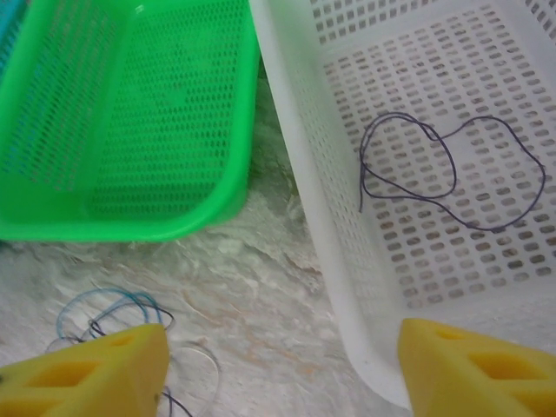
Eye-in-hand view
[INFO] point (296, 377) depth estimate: 27 cm.
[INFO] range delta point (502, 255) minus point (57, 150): -10 cm.
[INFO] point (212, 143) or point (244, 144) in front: Point (244, 144).
